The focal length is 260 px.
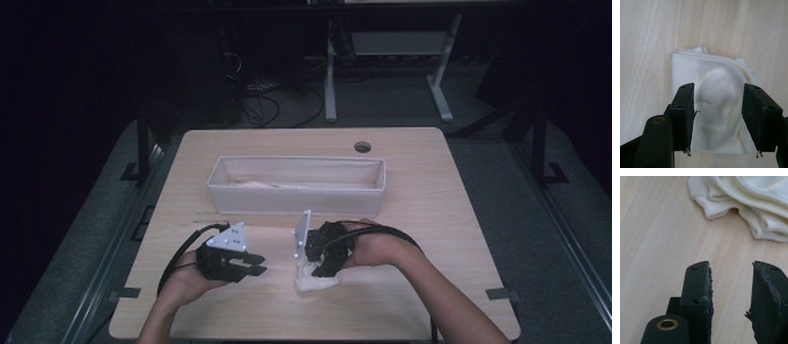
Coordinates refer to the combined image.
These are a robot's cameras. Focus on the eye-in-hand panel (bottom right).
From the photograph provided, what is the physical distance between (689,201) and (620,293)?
0.084 m

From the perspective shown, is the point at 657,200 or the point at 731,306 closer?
the point at 731,306

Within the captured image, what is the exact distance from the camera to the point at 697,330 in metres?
0.076

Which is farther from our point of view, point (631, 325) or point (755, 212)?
point (755, 212)

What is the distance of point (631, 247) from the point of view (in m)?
0.181

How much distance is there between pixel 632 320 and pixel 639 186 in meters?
0.105

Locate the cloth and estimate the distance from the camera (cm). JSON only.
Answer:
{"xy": [751, 188], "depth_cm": 16.9}

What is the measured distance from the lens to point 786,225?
0.590 feet

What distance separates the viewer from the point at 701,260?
178mm

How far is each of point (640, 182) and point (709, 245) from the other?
76 millimetres

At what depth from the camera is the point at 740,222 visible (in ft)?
0.631

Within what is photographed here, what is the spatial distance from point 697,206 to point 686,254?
4.1 cm

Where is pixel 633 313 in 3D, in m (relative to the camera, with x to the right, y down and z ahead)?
(-0.043, 0.033, 0.161)

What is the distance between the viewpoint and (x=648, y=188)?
204 mm

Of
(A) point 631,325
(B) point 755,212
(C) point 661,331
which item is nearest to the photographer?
(C) point 661,331

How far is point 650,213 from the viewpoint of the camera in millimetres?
194

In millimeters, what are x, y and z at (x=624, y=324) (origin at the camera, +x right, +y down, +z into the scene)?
(-49, 39, 158)

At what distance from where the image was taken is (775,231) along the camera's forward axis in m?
0.185
